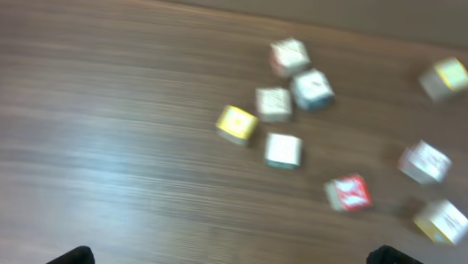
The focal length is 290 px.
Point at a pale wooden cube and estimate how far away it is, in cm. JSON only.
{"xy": [441, 221], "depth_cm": 29.0}
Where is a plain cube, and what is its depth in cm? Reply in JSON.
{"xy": [282, 144], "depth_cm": 31.3}
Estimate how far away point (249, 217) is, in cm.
32.4
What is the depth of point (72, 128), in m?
0.353
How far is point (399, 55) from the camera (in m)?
0.371
